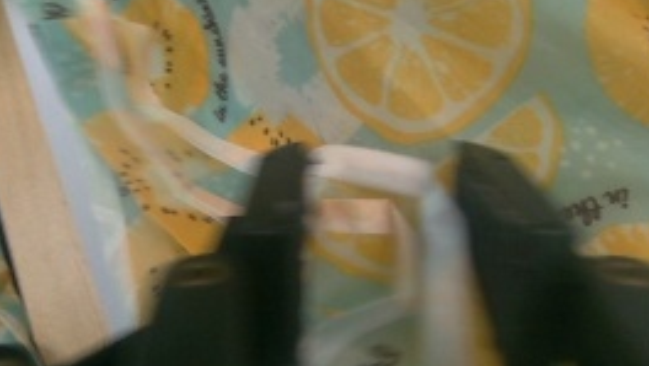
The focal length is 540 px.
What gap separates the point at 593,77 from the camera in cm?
10.2

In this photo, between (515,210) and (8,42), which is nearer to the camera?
(515,210)

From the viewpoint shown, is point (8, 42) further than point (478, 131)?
Yes

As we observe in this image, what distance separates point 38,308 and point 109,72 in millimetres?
88

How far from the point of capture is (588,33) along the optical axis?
10.0 centimetres

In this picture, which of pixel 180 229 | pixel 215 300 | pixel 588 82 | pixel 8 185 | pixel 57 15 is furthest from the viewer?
pixel 8 185

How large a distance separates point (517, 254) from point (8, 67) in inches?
8.18

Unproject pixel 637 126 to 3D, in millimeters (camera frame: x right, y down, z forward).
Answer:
(60, -11, 100)

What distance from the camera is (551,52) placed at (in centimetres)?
10.4

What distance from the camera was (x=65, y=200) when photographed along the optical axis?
19.0cm

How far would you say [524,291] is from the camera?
0.072 meters

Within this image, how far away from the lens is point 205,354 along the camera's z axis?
55 millimetres

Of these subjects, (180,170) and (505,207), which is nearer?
(505,207)

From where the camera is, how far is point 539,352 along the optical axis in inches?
2.86

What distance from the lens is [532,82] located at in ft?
0.352

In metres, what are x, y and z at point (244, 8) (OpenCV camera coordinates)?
(-0.020, -0.044, 0.132)

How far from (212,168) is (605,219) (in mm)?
90

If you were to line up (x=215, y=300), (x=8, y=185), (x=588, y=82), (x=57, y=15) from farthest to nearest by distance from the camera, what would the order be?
(x=8, y=185) → (x=57, y=15) → (x=588, y=82) → (x=215, y=300)

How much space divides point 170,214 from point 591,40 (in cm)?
10.4

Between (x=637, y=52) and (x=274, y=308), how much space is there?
0.081m

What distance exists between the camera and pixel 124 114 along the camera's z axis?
0.486 feet

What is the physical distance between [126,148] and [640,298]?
0.407 feet

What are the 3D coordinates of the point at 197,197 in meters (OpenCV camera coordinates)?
(-0.032, 0.004, 0.136)
